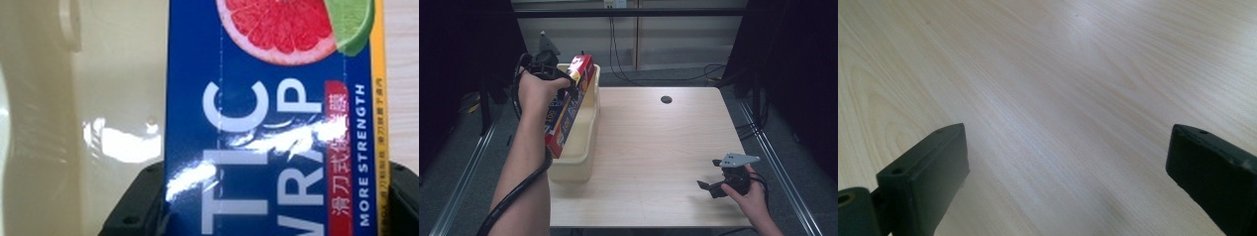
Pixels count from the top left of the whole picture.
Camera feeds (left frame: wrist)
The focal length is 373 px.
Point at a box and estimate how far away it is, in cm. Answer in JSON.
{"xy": [276, 170], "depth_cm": 8.5}
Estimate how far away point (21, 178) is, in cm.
21.4
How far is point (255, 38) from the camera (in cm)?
8.9
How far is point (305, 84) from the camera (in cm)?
8.8
